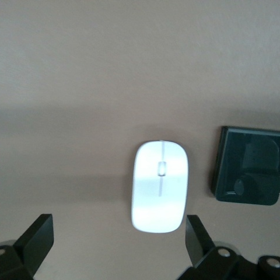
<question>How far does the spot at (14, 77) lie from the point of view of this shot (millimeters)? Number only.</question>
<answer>236</answer>
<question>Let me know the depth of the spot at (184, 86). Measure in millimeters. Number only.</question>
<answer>239</answer>
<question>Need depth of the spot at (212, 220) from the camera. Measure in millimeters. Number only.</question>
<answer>277</answer>
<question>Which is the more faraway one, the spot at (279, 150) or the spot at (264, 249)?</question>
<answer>spot at (264, 249)</answer>
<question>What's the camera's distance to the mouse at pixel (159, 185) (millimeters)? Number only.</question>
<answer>241</answer>
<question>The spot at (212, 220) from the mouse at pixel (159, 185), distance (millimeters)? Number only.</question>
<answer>91</answer>
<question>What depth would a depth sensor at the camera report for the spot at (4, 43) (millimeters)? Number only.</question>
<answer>228</answer>
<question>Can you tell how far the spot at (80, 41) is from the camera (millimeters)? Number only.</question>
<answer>228</answer>
